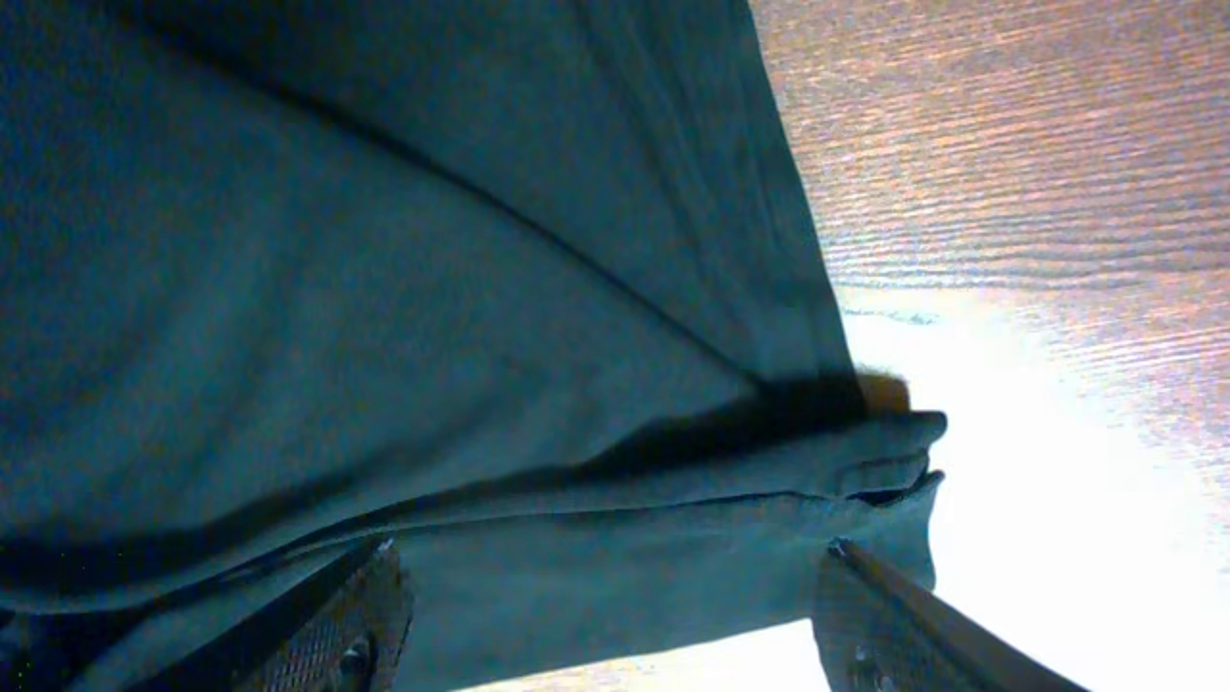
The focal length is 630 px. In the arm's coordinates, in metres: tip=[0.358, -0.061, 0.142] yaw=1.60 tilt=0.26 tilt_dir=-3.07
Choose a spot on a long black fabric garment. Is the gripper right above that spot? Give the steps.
Long black fabric garment: at (419, 306)
Going straight down, the gripper lands at: (615, 369)
Offset right in the picture: about -0.075 m
Offset up in the picture: about 0.023 m
Picture right, in the arm's axes = (cos(yaw), sin(yaw)) = (cos(1.60), sin(1.60)) = (-0.029, 1.000)
Picture up, in the arm's axes = (-sin(yaw), cos(yaw)) = (-1.000, -0.029)
Move = offset right * picture right + offset up * picture up = -0.075 * (-0.029, 1.000) + 0.023 * (-1.000, -0.029) = (-0.021, -0.076) m
Target = tip + move = (0.358, -0.061) + (-0.021, -0.076) = (0.337, -0.137) m
Length of the move = sqrt((-0.021)^2 + (-0.076)^2) = 0.079 m
Lined up (within 0.02 m)? 0.079 >= 0.02, so no
